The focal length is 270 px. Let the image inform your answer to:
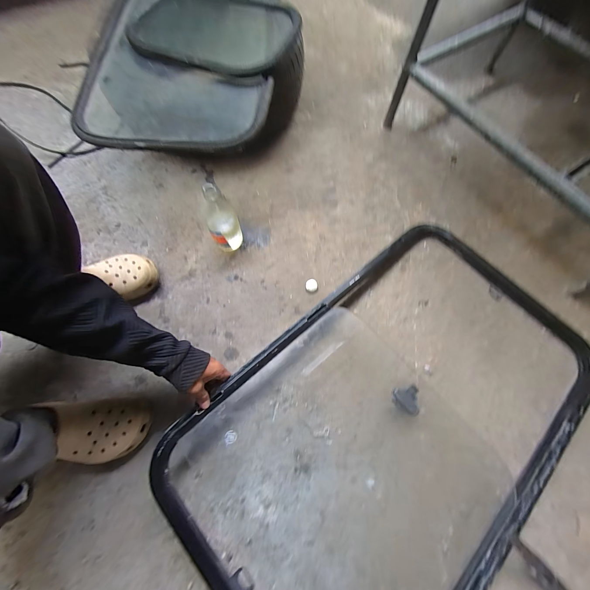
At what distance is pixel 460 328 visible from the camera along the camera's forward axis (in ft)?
1.925

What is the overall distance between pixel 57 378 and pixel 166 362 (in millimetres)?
341

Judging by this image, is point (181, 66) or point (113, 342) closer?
point (113, 342)

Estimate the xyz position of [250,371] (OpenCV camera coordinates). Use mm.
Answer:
(-81, 139, 486)

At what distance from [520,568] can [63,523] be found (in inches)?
30.62

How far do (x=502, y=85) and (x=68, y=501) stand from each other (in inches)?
60.72

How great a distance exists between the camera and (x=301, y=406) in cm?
52.6

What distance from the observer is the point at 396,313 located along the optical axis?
0.596 meters

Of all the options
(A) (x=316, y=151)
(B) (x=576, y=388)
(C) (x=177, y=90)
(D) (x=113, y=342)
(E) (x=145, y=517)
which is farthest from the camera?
(A) (x=316, y=151)

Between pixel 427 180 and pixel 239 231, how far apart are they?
52.7 cm

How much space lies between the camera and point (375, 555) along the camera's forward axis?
0.446 meters

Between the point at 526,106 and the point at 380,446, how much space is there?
43.53 inches

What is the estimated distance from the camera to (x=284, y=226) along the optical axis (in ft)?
2.224

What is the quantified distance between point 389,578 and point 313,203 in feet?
2.484

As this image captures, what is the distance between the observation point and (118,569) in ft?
1.450

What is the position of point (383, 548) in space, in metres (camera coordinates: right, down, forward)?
(0.148, 0.424, 0.447)

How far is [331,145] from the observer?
76.2 cm

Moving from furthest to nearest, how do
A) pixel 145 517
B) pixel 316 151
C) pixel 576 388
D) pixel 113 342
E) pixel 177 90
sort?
1. pixel 316 151
2. pixel 177 90
3. pixel 576 388
4. pixel 145 517
5. pixel 113 342

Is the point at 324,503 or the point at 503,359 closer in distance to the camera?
the point at 324,503

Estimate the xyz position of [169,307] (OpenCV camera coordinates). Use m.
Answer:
(-0.285, 0.028, 0.605)

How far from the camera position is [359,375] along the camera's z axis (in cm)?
54.3

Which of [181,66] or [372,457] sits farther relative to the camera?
[181,66]

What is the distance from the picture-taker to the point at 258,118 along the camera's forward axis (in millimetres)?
555
